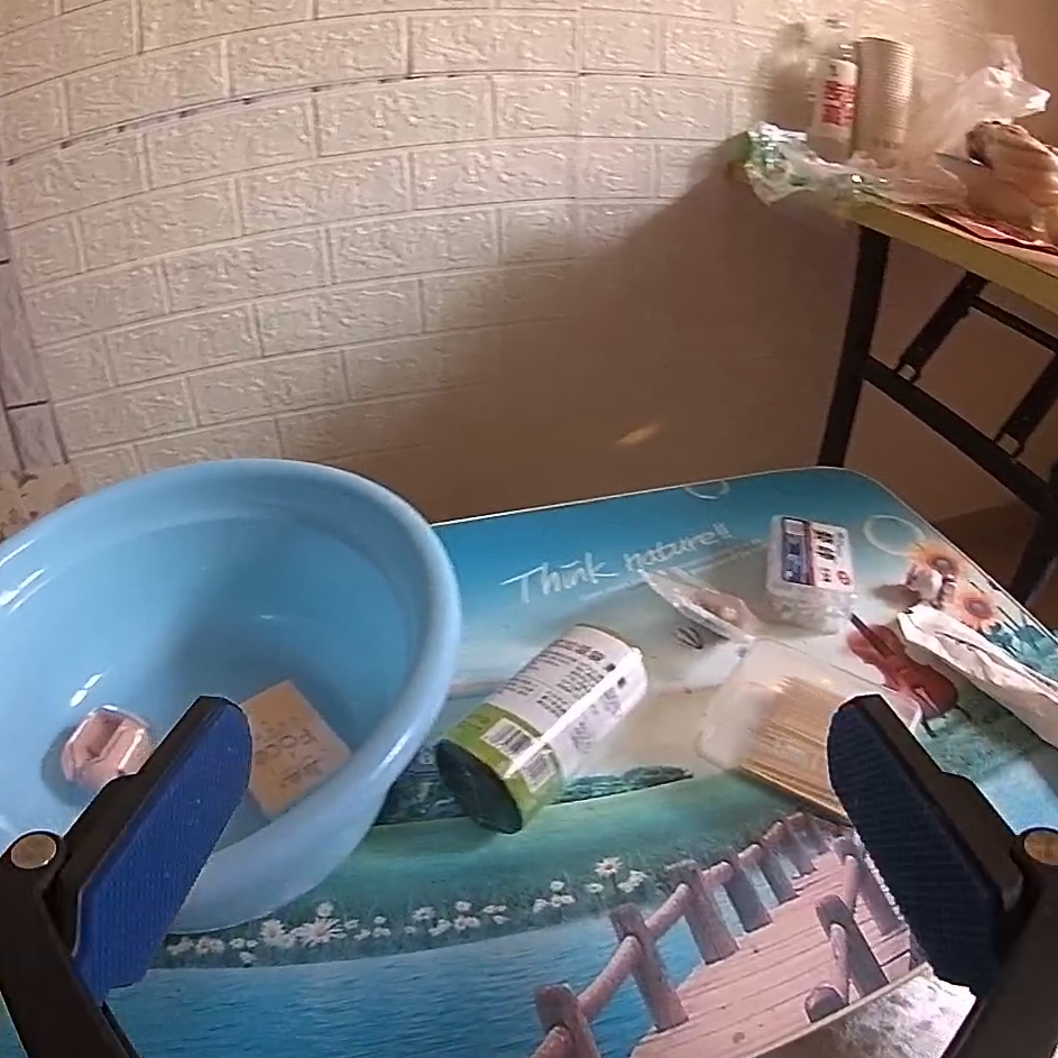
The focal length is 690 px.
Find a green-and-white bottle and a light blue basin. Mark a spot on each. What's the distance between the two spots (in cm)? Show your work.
Green-and-white bottle: at (541, 723), depth: about 25.6 cm
Light blue basin: at (182, 627), depth: about 33.6 cm
Offset in the image plane: about 19.6 cm
Depth offset = 33.6 - 25.6 = 8.0 cm
Total distance = sqrt(offset in the image plane^2 + depth offset^2) = sqrt(19.6^2 + 8.0^2) = 21.2 cm
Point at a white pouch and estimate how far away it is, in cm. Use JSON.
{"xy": [1023, 683], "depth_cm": 28.4}
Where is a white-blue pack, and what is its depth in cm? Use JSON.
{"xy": [810, 571], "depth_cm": 36.4}
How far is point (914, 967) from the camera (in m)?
0.19
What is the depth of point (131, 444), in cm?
77.2
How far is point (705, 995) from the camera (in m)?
0.20
